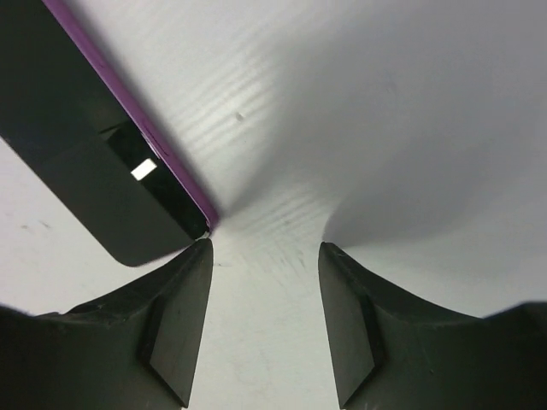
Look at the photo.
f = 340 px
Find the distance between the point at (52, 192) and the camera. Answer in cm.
It's roughly 16.8 cm from the lens.
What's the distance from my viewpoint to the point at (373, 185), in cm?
Estimated at 13.2 cm.
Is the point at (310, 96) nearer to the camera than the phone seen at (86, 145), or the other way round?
Going with the point at (310, 96).
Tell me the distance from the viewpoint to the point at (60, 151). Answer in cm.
I'd estimate 15.1 cm.
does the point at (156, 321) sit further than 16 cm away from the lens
Nope.
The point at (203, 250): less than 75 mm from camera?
Nope.
